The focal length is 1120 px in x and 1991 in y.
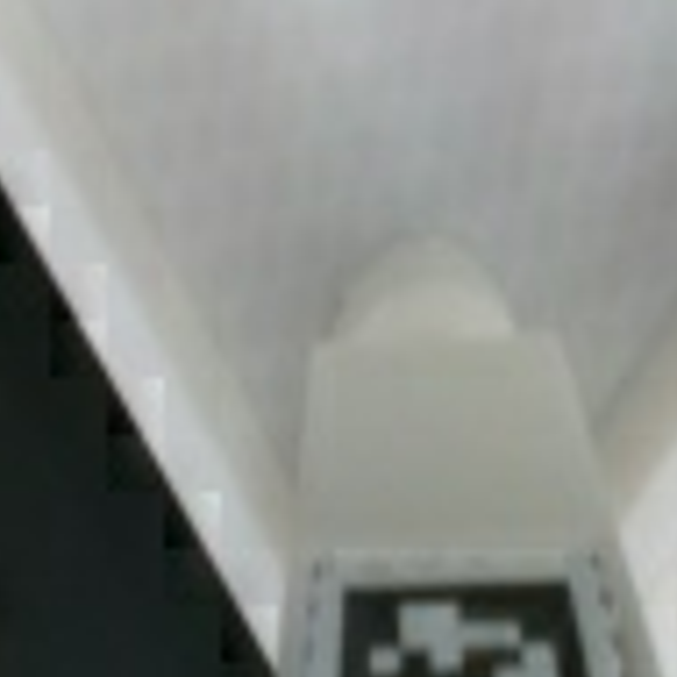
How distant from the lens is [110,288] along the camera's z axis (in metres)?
0.15

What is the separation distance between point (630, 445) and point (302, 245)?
54 millimetres

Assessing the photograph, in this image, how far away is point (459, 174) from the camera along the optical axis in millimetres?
176

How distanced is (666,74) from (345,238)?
0.170 ft

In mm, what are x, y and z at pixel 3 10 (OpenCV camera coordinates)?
(-46, -25, 161)

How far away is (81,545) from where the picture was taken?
0.612 ft

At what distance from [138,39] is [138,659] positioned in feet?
0.19

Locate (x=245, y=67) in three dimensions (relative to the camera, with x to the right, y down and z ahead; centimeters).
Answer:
(-1.4, -2.3, 17.5)

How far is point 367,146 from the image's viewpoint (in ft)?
0.58

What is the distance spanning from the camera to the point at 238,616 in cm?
18.8

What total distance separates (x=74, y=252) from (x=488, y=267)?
0.06 m

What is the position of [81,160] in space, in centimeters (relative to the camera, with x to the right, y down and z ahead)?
(-3.6, -1.4, 16.2)

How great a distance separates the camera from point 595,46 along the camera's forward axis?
174 millimetres

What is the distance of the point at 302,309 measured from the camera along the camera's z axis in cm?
17.9

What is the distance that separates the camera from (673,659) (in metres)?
0.16

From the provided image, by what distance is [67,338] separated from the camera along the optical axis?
0.18m
